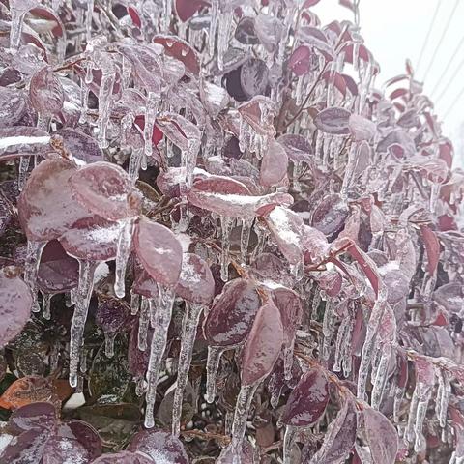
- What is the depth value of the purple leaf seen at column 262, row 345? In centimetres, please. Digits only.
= 39.9
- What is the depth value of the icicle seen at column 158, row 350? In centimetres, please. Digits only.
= 40.9
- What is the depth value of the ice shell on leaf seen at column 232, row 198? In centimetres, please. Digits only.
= 39.8
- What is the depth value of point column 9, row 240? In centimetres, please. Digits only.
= 48.3
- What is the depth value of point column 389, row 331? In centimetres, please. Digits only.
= 44.1
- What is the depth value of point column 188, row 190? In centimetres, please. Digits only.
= 41.3
